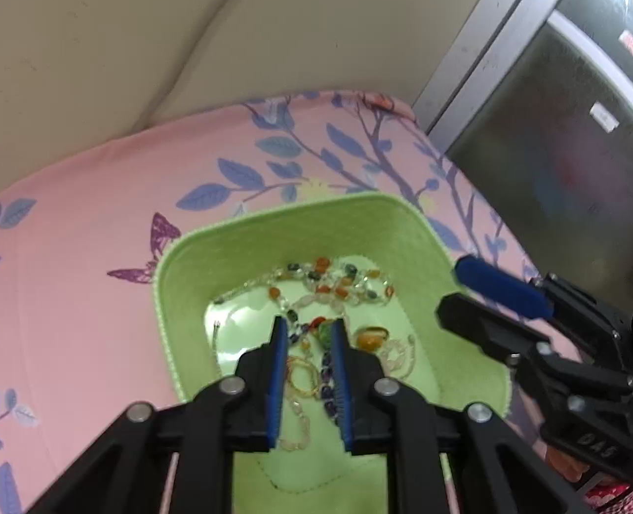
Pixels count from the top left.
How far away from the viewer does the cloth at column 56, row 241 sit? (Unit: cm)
16.4 centimeters, roughly.
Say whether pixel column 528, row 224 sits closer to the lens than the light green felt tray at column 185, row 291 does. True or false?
False.
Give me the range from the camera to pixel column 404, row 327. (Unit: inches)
About 8.2 inches.
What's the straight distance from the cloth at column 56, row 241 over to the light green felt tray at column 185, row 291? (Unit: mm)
Looks like 128 millimeters.
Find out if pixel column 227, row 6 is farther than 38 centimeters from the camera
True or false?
False.
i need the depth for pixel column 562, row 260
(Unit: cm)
36.9 centimeters from the camera.
